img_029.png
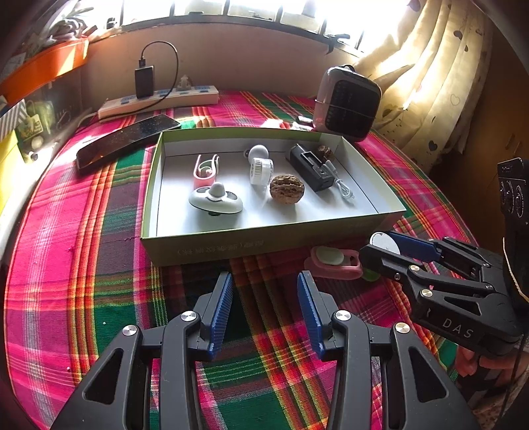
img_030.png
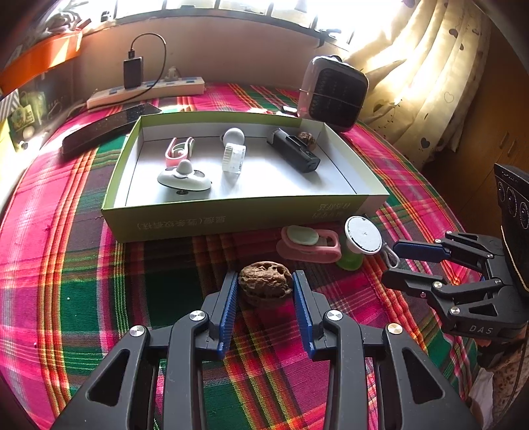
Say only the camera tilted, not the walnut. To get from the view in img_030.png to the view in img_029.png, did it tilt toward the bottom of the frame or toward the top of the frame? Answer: Toward the bottom of the frame.
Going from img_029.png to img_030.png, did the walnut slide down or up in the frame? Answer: Down.
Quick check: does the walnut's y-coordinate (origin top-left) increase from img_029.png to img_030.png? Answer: Yes.
